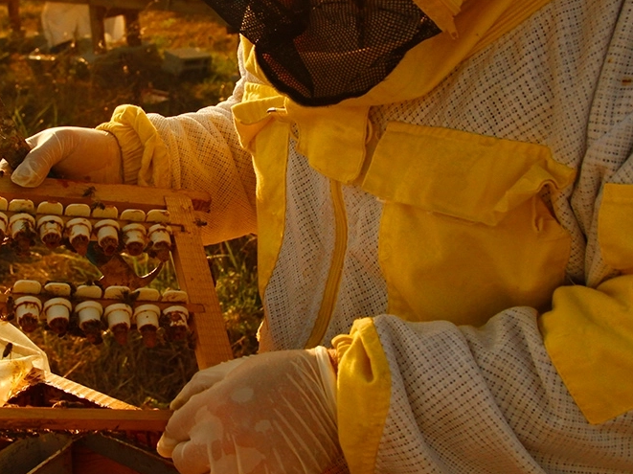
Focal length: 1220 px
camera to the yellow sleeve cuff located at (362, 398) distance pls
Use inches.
33 in or so.
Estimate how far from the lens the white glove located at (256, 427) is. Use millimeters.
It's 874 mm away.
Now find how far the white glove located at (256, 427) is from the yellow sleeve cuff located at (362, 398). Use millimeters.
approx 84 mm
